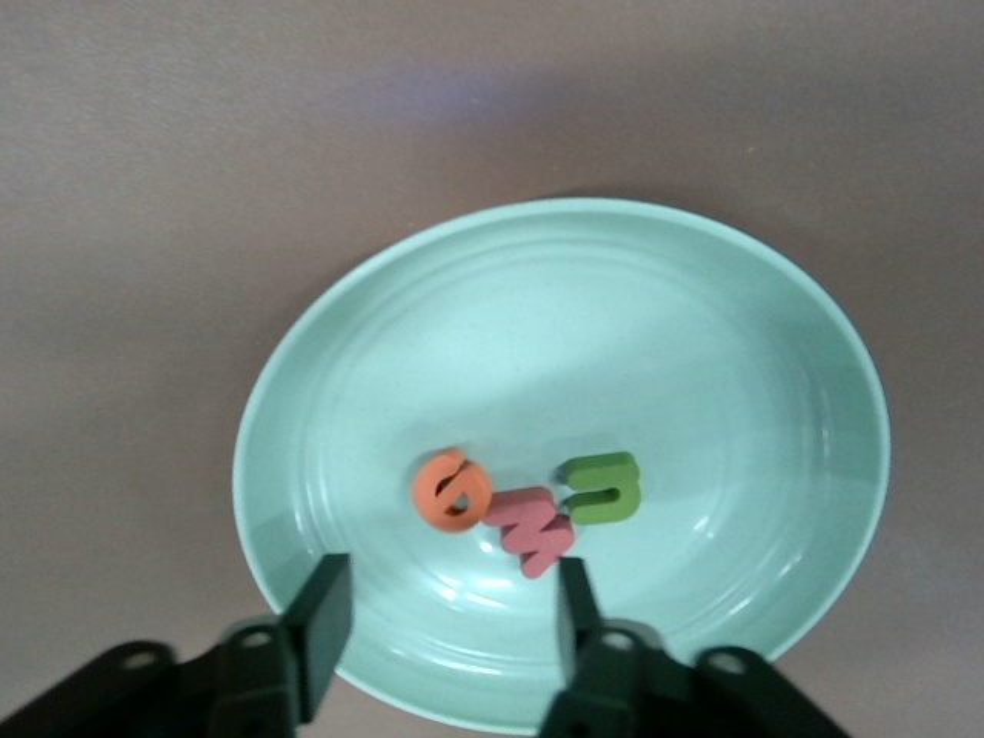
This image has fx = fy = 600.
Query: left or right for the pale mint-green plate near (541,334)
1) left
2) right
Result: 2
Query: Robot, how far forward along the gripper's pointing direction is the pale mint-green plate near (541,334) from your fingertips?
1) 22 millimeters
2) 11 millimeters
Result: 1
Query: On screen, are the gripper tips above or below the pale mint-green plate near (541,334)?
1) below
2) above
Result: 1
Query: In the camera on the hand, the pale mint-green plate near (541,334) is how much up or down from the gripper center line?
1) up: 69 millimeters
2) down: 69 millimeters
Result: 1
